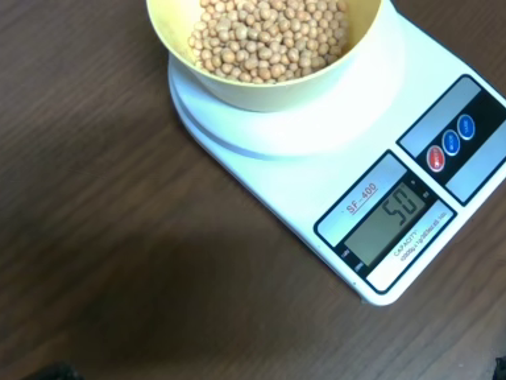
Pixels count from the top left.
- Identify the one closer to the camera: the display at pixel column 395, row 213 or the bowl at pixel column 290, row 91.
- the bowl
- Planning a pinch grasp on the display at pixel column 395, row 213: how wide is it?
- 1.9 cm
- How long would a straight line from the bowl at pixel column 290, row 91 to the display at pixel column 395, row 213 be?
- 9.2 cm
